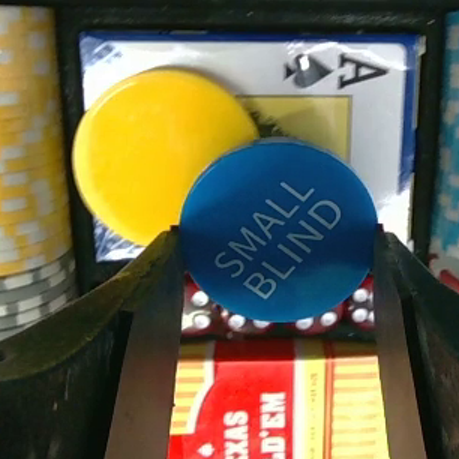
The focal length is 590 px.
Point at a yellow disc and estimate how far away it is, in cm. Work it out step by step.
Position in the image: (153, 132)
Opposite edges: (91, 208), (212, 81)
Size in pixels = sqrt((212 - 91)^2 + (208 - 81)^2) = 175 px
Actual size ≈ 4.8 cm
Depth = focal length * actual size / size in pixels = 590 * 4.8 / 175 = 16.2 cm
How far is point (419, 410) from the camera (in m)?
0.087
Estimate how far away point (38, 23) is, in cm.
14.5
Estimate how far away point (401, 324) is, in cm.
10.1
